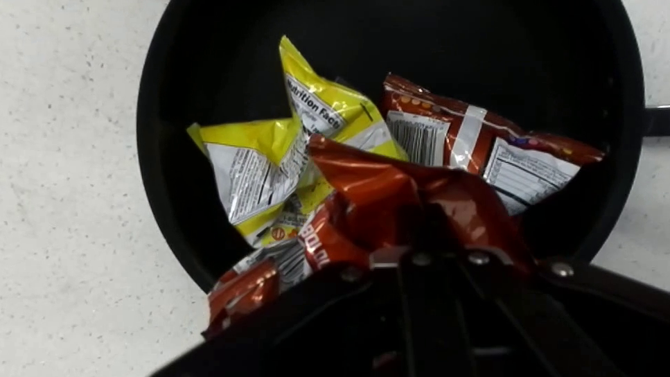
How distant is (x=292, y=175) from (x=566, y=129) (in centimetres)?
17.6

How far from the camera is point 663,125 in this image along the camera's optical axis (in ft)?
0.915

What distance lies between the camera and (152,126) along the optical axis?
277 mm

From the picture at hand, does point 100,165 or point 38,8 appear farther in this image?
point 100,165

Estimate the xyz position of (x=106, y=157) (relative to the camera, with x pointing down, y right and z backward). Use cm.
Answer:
(-2.1, -15.5, -34.2)

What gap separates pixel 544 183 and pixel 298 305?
8.58 inches

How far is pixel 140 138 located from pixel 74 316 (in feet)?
0.617

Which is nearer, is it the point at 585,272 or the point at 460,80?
the point at 585,272

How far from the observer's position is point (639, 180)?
0.355 meters

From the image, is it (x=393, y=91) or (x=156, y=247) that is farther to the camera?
(x=156, y=247)

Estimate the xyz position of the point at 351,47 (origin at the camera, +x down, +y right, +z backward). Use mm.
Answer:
(-88, 10, -313)

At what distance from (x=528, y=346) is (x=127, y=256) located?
1.102 feet

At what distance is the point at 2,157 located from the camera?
0.340 metres

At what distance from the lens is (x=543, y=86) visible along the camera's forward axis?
318 mm

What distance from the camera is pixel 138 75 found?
1.060 feet

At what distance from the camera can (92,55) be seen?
318mm

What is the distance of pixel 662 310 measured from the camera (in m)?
0.105
